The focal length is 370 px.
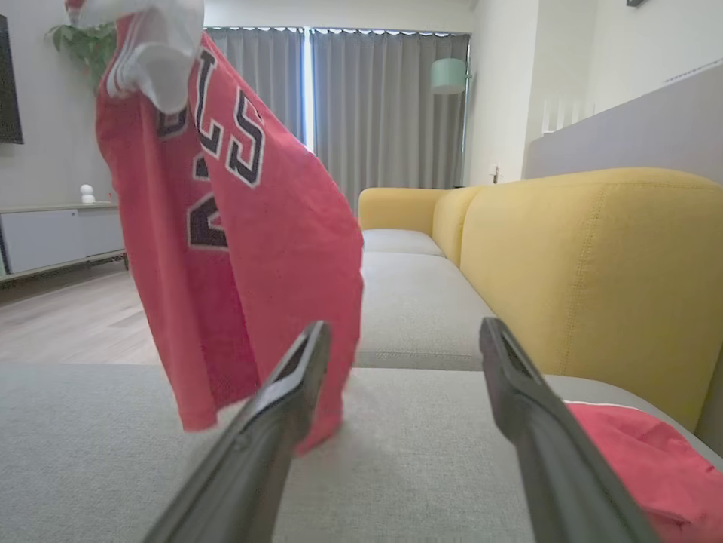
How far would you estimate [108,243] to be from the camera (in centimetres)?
281.3

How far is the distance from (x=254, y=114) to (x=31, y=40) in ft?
11.11

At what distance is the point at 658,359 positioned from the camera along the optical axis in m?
0.58

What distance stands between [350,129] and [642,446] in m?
3.77

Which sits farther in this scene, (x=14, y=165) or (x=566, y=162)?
(x=14, y=165)

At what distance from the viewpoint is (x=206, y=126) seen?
0.27m

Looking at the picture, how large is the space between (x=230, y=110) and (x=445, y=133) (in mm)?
3699

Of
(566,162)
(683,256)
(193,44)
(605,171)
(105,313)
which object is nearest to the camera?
(193,44)

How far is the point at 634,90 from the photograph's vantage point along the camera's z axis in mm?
1334

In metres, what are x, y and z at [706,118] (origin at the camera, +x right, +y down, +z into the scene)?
(0.693, -0.313, 0.684)

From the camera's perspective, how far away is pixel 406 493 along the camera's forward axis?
0.28m

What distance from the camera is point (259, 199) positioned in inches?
10.74

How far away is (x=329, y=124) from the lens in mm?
3736

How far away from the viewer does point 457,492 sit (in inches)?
11.11

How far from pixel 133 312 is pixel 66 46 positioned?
87.15 inches

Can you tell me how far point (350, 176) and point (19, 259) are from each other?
100.77 inches

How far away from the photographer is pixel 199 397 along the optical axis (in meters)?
0.28

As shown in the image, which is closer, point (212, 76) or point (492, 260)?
point (212, 76)

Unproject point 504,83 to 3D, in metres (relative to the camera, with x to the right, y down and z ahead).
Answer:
(0.857, -1.123, 2.212)

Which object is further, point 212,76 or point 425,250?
point 425,250

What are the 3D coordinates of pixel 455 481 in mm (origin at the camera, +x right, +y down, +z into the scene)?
(79, 178, 294)

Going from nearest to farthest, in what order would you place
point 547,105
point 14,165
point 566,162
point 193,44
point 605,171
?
point 193,44
point 605,171
point 566,162
point 547,105
point 14,165

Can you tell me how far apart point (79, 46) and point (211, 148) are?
11.674ft
